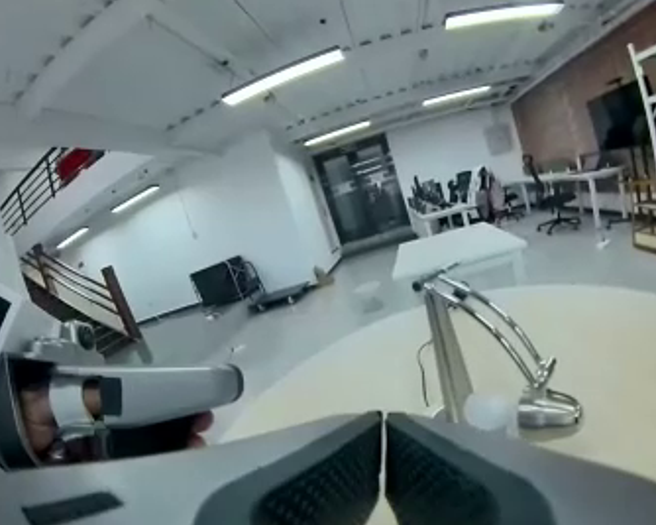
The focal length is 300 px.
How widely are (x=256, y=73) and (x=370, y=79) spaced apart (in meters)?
1.81

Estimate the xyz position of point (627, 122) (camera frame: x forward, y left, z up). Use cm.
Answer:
(211.7, -333.6, 168.8)

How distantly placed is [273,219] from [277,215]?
0.09m

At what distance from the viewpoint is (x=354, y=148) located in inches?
202.19

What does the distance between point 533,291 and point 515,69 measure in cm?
583.3

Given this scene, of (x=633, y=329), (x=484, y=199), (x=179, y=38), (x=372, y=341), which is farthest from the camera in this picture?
(x=484, y=199)

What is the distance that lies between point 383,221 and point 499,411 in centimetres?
521.6

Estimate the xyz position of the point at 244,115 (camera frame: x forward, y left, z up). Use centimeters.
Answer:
(399.3, 123.6, 207.5)

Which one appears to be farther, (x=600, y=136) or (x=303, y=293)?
(x=303, y=293)

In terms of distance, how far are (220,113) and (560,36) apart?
5113 millimetres

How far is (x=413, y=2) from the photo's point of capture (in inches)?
90.36

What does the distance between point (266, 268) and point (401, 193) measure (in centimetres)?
278.0

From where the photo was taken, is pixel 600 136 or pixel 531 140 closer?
pixel 600 136

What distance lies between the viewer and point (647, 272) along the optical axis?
5.119 ft

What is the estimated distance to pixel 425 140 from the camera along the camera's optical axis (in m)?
4.95

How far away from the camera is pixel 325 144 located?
5.16 m

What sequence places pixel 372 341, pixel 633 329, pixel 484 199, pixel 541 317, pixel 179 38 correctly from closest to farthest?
pixel 633 329 < pixel 541 317 < pixel 372 341 < pixel 179 38 < pixel 484 199

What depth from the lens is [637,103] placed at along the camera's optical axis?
6.111 ft

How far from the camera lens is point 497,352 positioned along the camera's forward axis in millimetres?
507

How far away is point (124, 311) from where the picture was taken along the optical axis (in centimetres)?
462.9

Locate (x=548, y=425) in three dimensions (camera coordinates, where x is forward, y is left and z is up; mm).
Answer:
(207, -204, -159)

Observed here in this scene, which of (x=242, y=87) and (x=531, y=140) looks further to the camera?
(x=531, y=140)

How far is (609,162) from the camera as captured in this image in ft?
9.21
